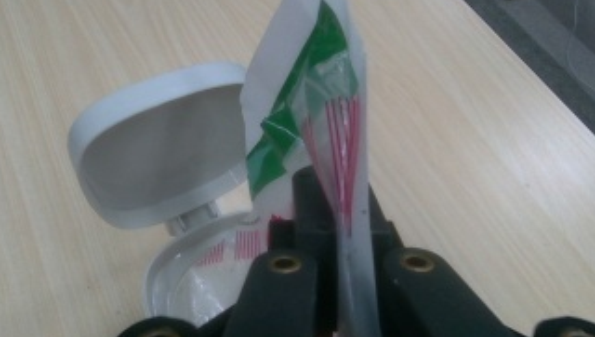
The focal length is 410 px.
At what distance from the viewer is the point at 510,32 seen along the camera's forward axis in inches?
54.10

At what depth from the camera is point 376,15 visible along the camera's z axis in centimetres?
43.7

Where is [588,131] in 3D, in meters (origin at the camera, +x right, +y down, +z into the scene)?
(0.290, -0.037, 0.408)

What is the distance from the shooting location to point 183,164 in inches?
6.42

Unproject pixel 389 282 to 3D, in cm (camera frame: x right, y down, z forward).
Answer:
(1.5, 1.9, 6.8)

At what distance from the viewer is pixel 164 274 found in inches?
7.08

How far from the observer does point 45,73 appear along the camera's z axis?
33.0 centimetres

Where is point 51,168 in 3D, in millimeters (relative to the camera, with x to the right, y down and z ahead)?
(-182, 0, 293)

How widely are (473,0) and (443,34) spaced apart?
1170 millimetres

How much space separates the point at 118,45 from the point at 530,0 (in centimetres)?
158.9

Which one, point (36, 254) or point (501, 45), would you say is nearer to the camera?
point (36, 254)

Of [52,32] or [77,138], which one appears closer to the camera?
[77,138]

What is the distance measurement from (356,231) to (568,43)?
5.473ft

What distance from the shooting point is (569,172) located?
14.91 inches

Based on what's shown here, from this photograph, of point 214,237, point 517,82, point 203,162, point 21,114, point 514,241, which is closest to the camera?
point 203,162

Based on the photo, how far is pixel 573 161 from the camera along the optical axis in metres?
0.386

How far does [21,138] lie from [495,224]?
381 mm

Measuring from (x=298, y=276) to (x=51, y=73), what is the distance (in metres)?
0.349

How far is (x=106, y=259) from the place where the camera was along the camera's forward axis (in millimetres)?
269

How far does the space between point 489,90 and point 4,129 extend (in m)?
0.435

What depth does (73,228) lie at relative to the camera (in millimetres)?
275

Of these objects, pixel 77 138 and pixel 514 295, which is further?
pixel 514 295

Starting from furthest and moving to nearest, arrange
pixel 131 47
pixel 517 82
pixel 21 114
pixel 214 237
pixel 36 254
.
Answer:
pixel 517 82 > pixel 131 47 > pixel 21 114 > pixel 36 254 > pixel 214 237
